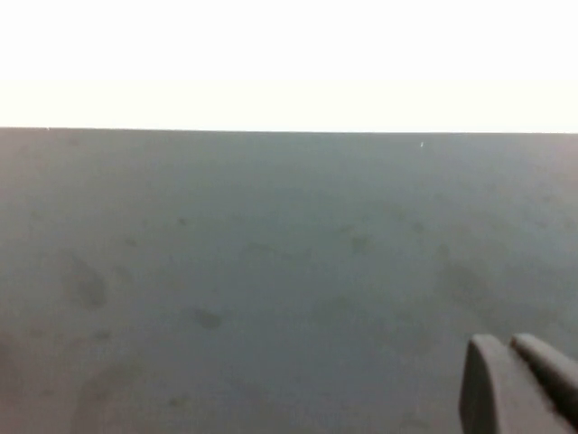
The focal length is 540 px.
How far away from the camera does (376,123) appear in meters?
0.532

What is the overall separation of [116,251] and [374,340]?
6.49 inches

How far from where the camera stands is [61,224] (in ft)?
1.161

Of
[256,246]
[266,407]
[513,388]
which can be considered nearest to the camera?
[513,388]

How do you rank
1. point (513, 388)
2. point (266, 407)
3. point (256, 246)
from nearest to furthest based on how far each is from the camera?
point (513, 388) < point (266, 407) < point (256, 246)

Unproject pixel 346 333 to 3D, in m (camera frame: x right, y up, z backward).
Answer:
(0.037, -0.062, -0.306)

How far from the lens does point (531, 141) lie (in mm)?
527

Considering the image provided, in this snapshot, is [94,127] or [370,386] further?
[94,127]

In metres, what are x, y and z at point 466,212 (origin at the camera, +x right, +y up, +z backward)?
(0.143, 0.009, -0.421)

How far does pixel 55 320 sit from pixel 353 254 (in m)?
0.185

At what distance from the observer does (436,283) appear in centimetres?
34.9

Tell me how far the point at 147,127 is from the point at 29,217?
15.7 cm

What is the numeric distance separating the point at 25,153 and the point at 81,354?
0.209m

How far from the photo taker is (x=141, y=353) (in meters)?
0.278

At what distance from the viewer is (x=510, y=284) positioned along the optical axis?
14.05 inches

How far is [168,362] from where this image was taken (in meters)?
0.275

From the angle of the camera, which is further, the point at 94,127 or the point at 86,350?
the point at 94,127

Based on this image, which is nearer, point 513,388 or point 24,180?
point 513,388

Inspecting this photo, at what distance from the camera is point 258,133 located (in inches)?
19.26

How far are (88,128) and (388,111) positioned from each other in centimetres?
28.2

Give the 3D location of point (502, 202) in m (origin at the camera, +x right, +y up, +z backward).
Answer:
(0.177, 0.016, -0.437)

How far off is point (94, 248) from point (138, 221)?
0.123 feet

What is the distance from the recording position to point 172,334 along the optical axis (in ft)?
0.951
